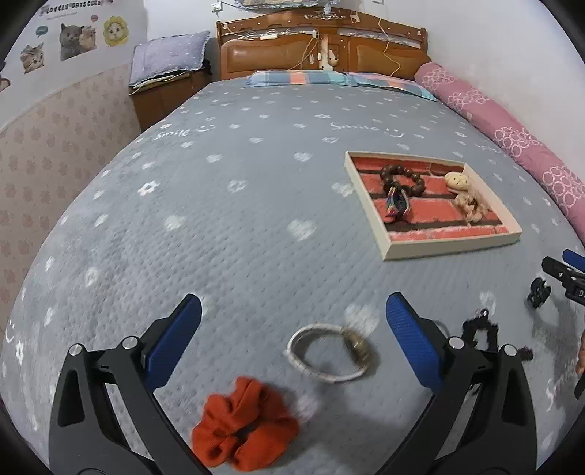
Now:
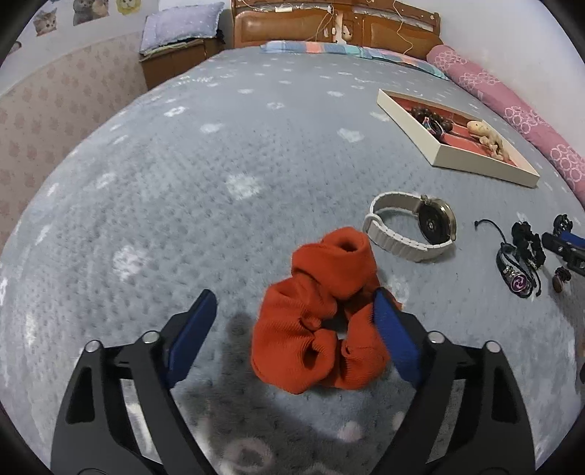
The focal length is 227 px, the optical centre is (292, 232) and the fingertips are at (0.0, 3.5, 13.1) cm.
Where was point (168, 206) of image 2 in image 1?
[140, 322]
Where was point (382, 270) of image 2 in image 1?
[296, 390]
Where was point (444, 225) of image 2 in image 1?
[357, 358]
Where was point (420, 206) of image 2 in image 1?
[342, 333]
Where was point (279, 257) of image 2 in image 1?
[217, 377]
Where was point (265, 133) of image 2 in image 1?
[219, 234]
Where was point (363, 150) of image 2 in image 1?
[310, 251]
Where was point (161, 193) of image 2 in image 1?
[135, 305]
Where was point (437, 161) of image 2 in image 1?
[389, 256]
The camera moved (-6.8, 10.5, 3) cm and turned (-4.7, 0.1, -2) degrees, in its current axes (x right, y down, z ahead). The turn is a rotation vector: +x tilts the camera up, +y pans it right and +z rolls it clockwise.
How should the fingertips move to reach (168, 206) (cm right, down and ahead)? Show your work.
In image 1: (140, 322)
Lens distortion: too large to triangulate
Depth by eye ≈ 18.6 cm
Right of the camera ≈ -11.5 cm
Down from the camera ≈ -2.4 cm
Offset = (right, down, depth) - fingertips = (-11.5, -2.4, 18.6) - (0.0, 3.5, 13.1) = (-11.5, -5.9, 5.5) cm
Between the fingers? no
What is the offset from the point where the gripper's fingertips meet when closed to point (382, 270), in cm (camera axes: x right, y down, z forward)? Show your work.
In image 1: (296, 390)
Lens distortion: too large to triangulate
Depth by eye ≈ 15.6 cm
Right of the camera ≈ 6.6 cm
Down from the camera ≈ 2.8 cm
Offset = (right, down, depth) - fingertips = (6.6, 2.8, 15.6) - (0.0, 3.5, 13.1) = (6.6, -0.7, 2.5) cm
Between the fingers? no
